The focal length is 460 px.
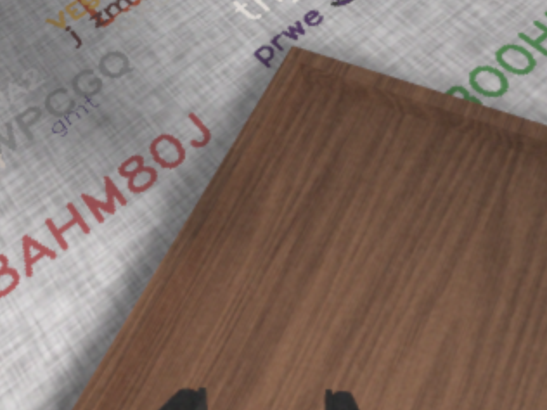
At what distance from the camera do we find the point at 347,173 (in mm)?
182

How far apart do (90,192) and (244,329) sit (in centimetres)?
9.4

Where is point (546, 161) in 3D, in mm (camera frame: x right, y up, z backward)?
(104, 17, -166)

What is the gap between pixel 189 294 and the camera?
175 millimetres

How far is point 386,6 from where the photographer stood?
218mm

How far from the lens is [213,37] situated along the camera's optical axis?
0.760ft

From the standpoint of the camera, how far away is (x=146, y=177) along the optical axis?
20.6 centimetres

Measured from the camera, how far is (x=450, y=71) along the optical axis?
0.641 feet

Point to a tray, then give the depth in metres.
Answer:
(444, 324), 0.149 metres

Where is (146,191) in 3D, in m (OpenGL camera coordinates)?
(-0.053, 0.005, -0.203)

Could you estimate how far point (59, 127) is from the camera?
22.8cm

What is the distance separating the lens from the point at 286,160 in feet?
0.626
